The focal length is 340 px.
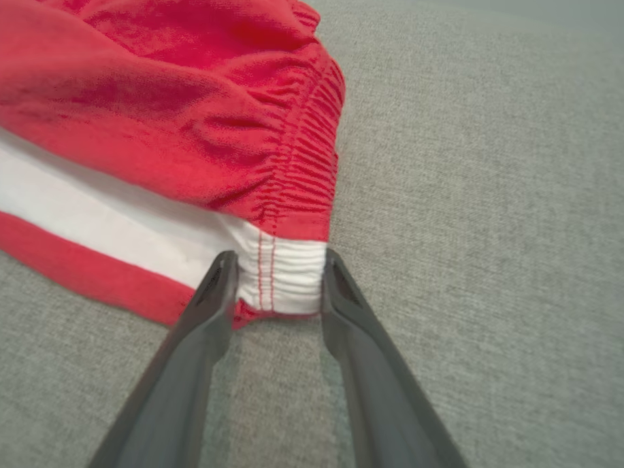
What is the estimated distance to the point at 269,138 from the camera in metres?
0.105

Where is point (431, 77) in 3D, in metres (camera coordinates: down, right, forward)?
(-0.086, 0.065, 0.194)

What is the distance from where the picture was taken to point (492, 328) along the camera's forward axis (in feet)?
0.372

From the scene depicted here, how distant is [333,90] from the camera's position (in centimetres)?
12.2

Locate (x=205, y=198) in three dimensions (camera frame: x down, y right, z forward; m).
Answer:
(-0.011, -0.033, 0.100)

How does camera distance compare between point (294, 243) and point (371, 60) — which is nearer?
point (294, 243)

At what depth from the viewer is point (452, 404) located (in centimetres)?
10.0

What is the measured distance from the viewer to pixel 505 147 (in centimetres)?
16.3

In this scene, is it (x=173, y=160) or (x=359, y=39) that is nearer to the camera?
(x=173, y=160)

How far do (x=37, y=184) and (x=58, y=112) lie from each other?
3.0cm

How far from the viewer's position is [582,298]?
0.404 feet

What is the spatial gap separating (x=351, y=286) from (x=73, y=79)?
119mm

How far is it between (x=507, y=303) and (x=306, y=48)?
0.109m

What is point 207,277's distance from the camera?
8.9 centimetres

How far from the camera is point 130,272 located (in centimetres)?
10.9

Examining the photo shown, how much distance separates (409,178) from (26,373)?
0.154 metres

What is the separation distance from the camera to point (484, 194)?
14.5 centimetres

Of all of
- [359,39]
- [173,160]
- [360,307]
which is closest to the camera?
[360,307]

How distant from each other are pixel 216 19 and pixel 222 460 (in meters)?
0.141

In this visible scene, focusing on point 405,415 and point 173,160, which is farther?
point 173,160

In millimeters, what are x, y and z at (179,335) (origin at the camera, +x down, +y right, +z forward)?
(23, -30, 72)

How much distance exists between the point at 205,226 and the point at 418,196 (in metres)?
0.084

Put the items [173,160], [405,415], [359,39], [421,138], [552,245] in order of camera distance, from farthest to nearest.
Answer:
1. [359,39]
2. [421,138]
3. [552,245]
4. [173,160]
5. [405,415]
